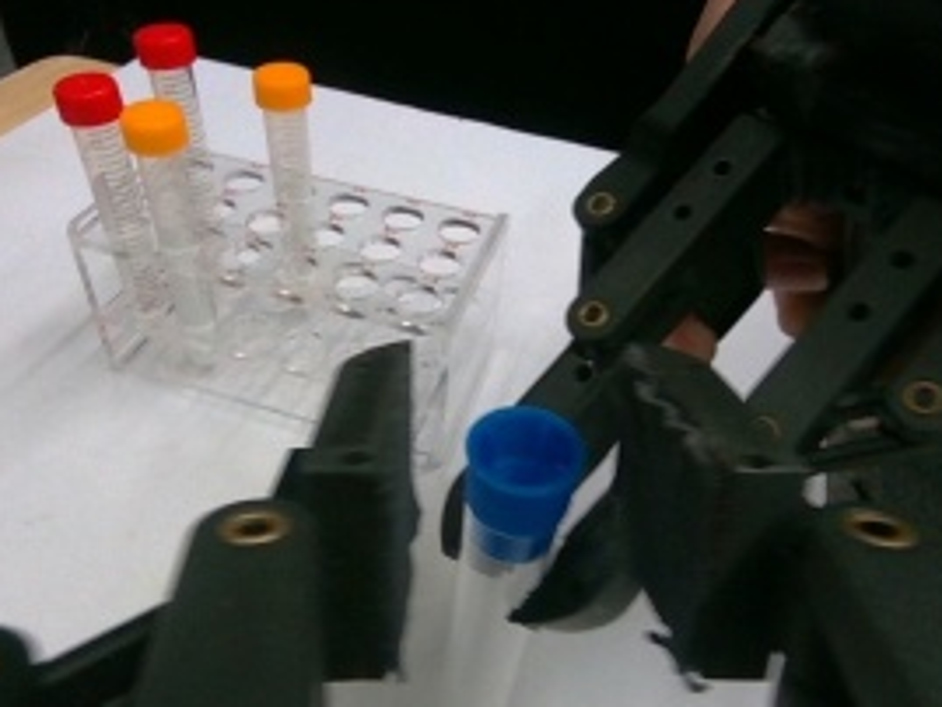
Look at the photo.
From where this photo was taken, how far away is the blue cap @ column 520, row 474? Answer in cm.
11.0

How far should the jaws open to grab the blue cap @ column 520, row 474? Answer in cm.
1.5

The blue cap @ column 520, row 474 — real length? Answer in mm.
23

